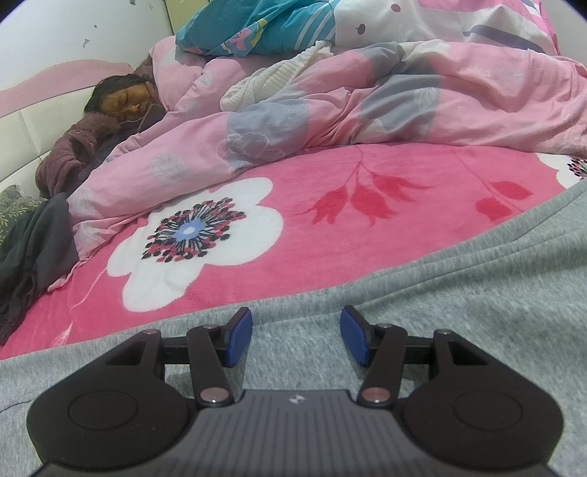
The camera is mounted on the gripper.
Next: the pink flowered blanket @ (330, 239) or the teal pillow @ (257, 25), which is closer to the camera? the pink flowered blanket
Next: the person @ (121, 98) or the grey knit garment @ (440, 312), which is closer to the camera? the grey knit garment
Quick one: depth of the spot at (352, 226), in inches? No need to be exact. I'd say 10 in.
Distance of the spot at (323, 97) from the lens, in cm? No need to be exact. I'd estimate 43 cm.
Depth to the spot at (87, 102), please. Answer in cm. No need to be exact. Roughly 57 cm.
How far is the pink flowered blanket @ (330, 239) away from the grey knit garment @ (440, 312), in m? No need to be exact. Roughly 0.13 m.
